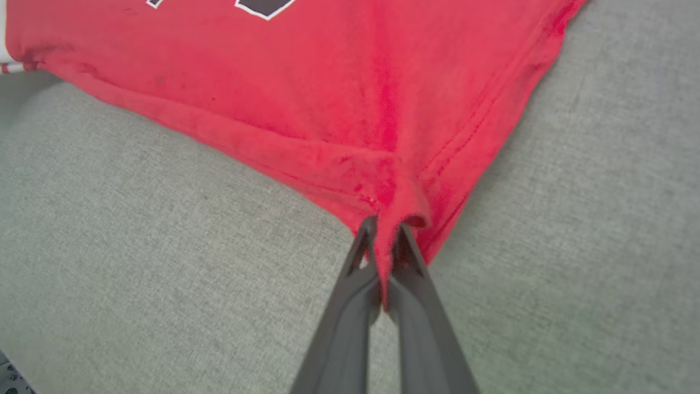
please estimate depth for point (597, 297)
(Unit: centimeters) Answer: 11.5 cm
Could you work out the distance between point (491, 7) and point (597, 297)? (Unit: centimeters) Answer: 14.4 cm
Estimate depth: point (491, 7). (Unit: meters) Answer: 0.162 m
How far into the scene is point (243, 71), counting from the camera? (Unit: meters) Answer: 0.185 m
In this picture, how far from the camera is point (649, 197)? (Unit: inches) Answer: 4.8 in
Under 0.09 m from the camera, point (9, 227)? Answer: nope
